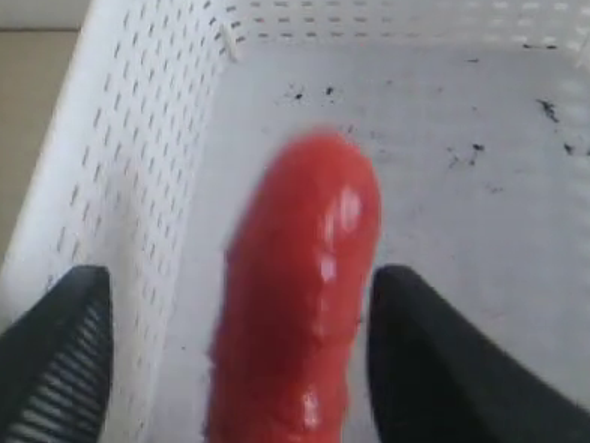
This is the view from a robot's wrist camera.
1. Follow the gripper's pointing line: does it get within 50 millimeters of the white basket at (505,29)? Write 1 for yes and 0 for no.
0
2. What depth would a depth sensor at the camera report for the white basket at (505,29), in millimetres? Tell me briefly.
The camera is 245 millimeters from the white basket at (505,29).
